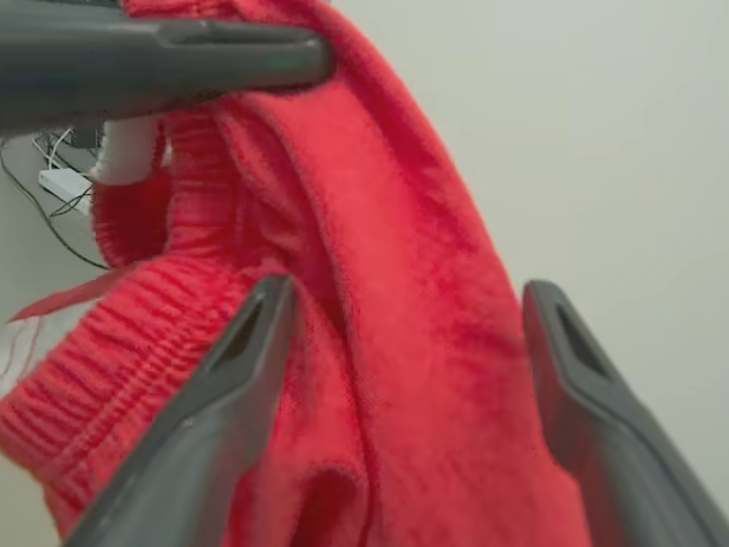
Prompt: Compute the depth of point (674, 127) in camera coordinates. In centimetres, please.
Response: 59.1 centimetres.

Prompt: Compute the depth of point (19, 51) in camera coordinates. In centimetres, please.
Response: 10.1 centimetres.

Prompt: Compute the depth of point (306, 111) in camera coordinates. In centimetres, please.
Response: 11.5 centimetres.

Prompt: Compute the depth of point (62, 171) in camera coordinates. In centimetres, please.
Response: 163.6 centimetres.

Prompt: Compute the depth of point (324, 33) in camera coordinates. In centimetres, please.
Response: 11.4 centimetres.

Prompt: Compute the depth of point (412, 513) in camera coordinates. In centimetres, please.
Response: 9.8 centimetres.

